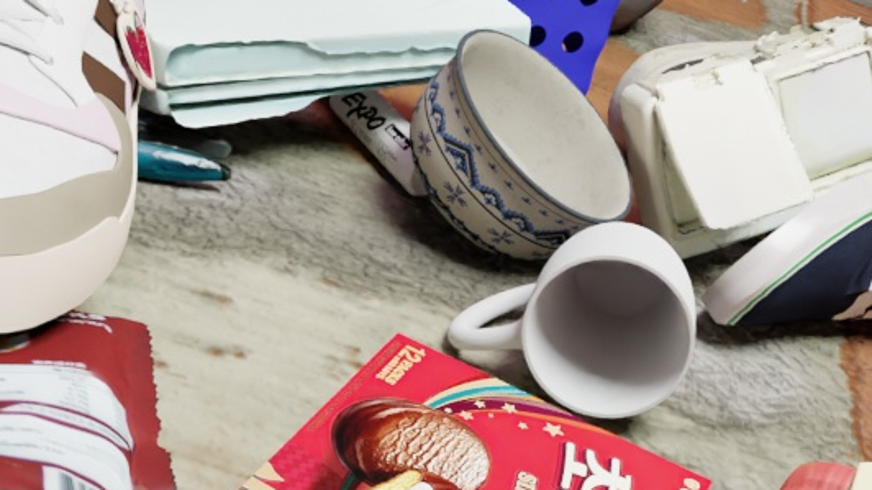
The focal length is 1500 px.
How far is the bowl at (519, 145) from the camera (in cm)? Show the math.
Edges: (457, 48), (625, 216)
Physical size ≈ 11.6 cm
Size in the image = √((625 − 457)² + (216 − 48)²) = 238 px
Depth = focal length × physical size / size in the image = 1500 × 11.6 / 238 = 73.1 cm
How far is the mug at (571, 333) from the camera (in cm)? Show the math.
Edges: (462, 356), (648, 230)
Physical size ≈ 9.8 cm
Size in the image = √((648 − 462)² + (356 − 230)²) = 225 px
Depth = focal length × physical size / size in the image = 1500 × 9.8 / 225 = 65.3 cm
